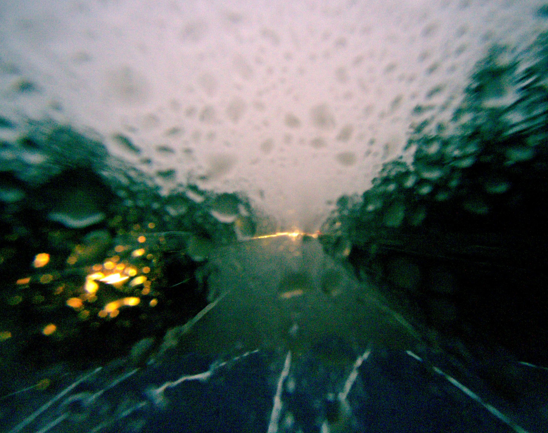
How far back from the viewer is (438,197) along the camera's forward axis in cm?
4264

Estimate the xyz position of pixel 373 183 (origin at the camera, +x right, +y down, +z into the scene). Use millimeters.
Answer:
(34332, -11284, 77502)

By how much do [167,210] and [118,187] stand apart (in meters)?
19.2

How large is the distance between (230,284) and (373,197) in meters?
76.4

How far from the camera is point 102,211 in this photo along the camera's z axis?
3699cm

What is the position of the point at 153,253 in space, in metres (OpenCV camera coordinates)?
(-3.73, 1.17, 7.40)

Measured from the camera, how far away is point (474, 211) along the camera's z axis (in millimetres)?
35875

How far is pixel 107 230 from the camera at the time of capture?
45183mm

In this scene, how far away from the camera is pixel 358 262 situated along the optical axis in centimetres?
1023

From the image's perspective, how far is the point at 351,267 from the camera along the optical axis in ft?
33.2

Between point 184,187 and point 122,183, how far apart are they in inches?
406

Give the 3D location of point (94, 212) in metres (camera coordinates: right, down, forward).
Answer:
(-32.16, -0.59, 44.39)

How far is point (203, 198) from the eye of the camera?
160 feet

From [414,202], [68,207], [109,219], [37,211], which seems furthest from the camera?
[414,202]

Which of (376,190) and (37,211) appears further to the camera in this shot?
(376,190)

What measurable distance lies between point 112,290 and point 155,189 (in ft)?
249

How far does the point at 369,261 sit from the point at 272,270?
460cm

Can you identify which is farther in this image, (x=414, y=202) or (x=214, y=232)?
(x=414, y=202)

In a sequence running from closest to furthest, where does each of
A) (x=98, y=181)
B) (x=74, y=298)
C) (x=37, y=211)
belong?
(x=74, y=298)
(x=37, y=211)
(x=98, y=181)

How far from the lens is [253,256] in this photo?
54.6ft

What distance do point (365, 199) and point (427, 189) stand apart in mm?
32267

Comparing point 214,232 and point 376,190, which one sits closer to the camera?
point 214,232

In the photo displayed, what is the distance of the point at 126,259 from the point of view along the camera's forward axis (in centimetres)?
629
